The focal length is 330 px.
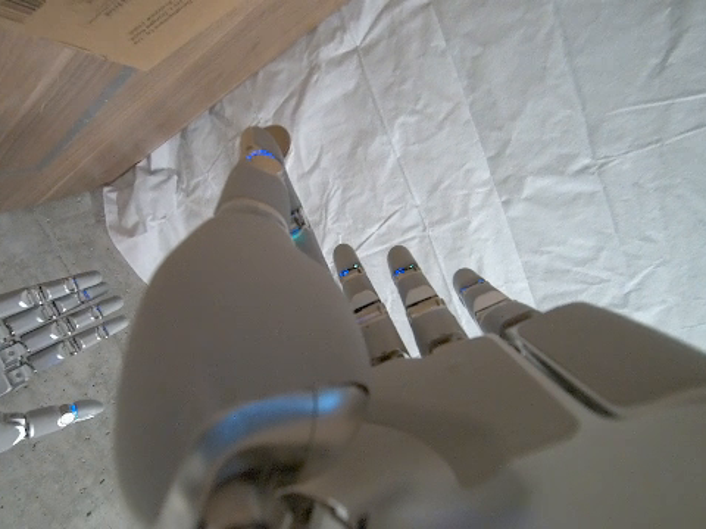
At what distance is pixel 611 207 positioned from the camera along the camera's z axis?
0.510 metres

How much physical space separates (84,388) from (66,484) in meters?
0.174

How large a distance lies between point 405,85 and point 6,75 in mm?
483

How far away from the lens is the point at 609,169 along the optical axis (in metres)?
0.495

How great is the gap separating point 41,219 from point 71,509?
574 mm

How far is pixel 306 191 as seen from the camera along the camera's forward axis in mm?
638

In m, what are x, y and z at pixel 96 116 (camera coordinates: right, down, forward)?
(-0.367, -0.195, 0.429)

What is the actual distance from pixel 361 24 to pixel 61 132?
1.524 ft

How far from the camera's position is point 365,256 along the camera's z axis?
2.140 feet

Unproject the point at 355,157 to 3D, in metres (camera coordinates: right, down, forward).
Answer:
(0.000, -0.171, 0.588)

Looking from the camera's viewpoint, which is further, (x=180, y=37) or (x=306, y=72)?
(x=306, y=72)

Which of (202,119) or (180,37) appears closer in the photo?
(180,37)

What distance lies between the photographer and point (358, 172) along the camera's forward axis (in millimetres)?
596

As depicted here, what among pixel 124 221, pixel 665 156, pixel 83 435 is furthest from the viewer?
pixel 124 221

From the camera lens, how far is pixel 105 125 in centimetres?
47.0

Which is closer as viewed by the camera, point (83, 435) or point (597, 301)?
point (597, 301)

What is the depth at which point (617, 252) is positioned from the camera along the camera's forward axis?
1.732 ft

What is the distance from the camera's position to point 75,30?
17.4cm

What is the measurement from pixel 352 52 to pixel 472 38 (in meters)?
0.172

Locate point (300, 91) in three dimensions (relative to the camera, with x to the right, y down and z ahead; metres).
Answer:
(-0.094, -0.275, 0.571)

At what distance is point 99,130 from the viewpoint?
47.2 centimetres

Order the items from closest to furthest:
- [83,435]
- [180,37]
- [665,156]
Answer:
[180,37] < [665,156] < [83,435]

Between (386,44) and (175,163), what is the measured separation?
508 mm
